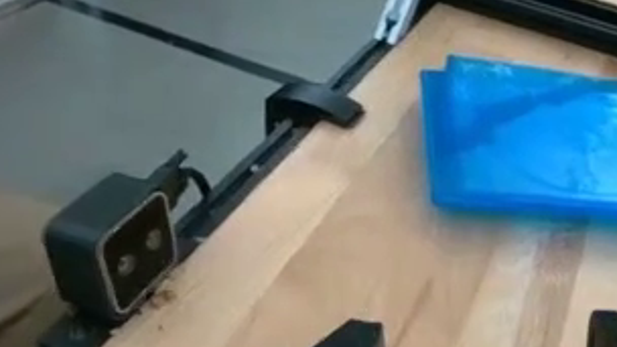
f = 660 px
pixel <368, 63> depth value = 512 mm
farther of pixel <329, 102> and pixel <136, 43> = pixel <136, 43>
nearest to cam (pixel <163, 295>|pixel <522, 175>) = pixel <163, 295>
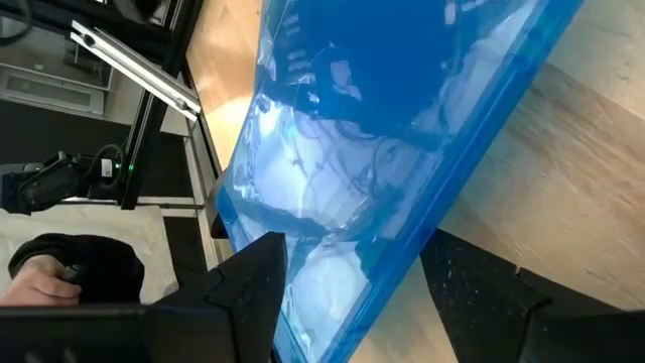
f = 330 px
pixel <52, 171> depth value = 467 mm
nearest to cam (pixel <541, 108>|pixel <500, 330>) = pixel <500, 330>
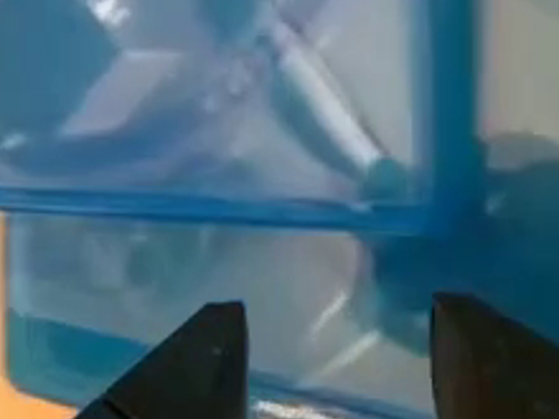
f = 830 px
pixel <336, 199> depth value = 131 mm
nearest to cam (pixel <1, 13>|pixel <100, 415>) = pixel <100, 415>
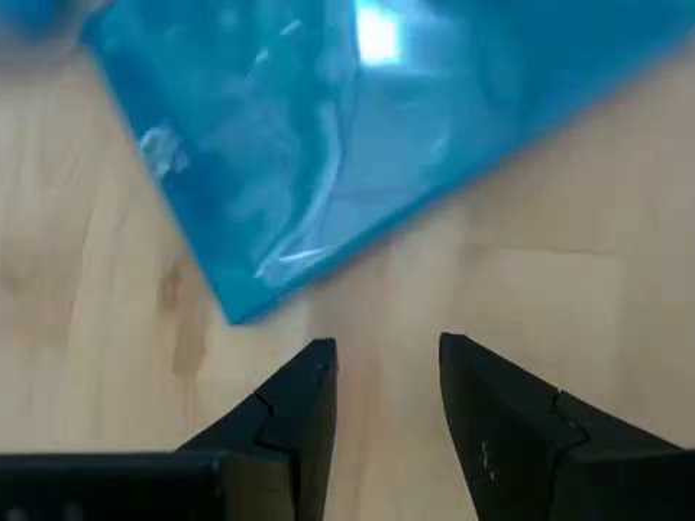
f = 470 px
pixel <559, 456> depth value = 58 mm
nearest to cam (pixel <369, 387>|pixel <83, 171>) = pixel <369, 387>
